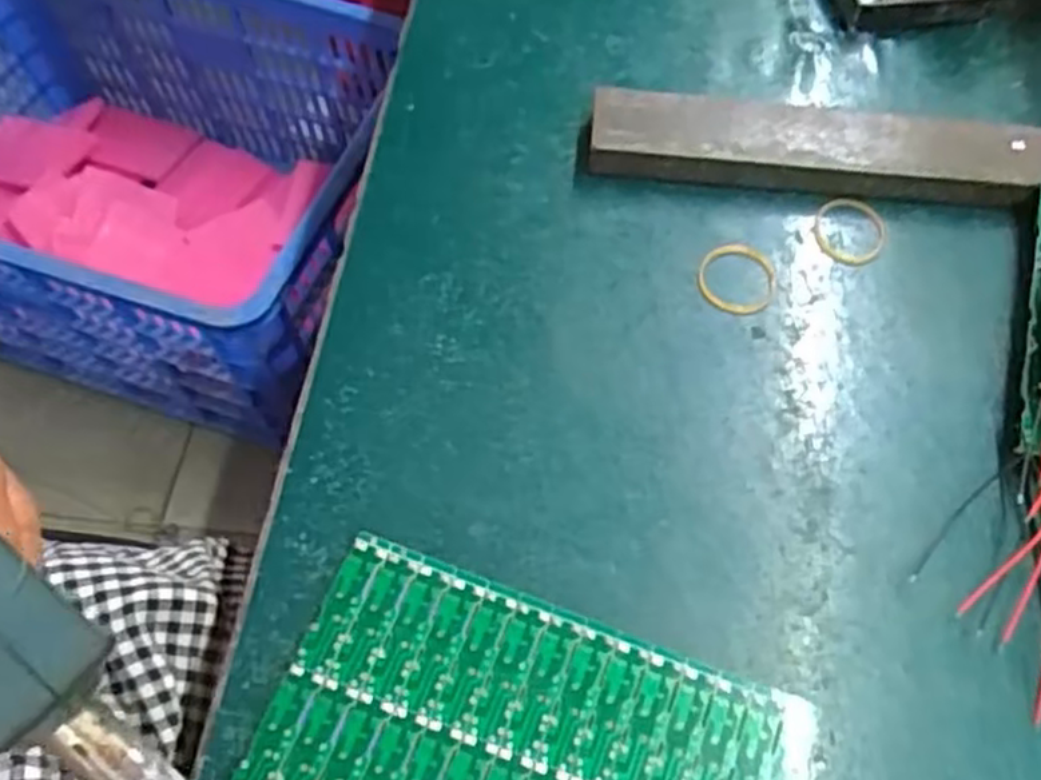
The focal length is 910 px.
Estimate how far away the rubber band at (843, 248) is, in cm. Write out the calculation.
Endpoints: (812, 233), (886, 233)
True size ≈ 3.0 cm
Size in pixels = 886 − 812 = 74 px
Depth = focal length × true size / size in pixels = 910 × 3.0 / 74 = 36.9 cm
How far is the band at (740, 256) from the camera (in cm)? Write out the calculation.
Endpoints: (695, 280), (776, 280)
True size ≈ 3.1 cm
Size in pixels = 776 − 695 = 81 px
Depth = focal length × true size / size in pixels = 910 × 3.1 / 81 = 34.8 cm
